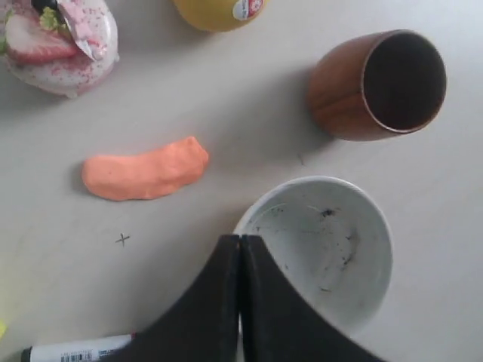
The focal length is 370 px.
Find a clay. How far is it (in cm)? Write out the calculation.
Location: (152, 175)
Edges: (86, 185), (208, 160)
Apparent span = √((208 - 86)² + (185 - 160)²) = 125 px
Actual span ≈ 8.5 cm
Depth = focal length · actual span / apparent span = 370 · 8.5 / 125 = 25.2 cm
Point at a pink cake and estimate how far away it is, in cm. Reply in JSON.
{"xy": [59, 43], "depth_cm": 20.5}
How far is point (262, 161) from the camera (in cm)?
29.5
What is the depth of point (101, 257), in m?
0.267
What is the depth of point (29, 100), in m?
0.248
